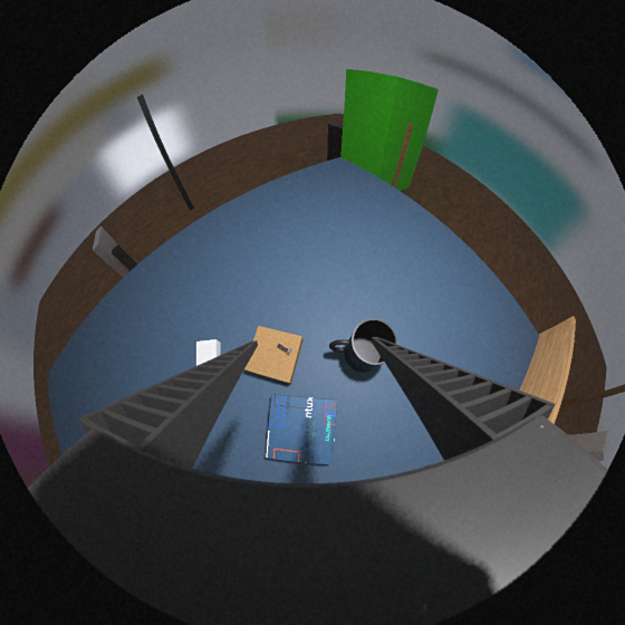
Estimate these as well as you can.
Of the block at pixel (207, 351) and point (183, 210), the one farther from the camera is point (183, 210).
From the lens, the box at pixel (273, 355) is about 0.414 m away.
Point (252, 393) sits 0.414 m from the camera.
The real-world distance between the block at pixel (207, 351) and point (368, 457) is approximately 0.423 m.
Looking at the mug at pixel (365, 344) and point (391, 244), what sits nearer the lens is the mug at pixel (365, 344).
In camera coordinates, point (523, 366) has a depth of 0.401 m.
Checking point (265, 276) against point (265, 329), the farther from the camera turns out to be point (265, 276).
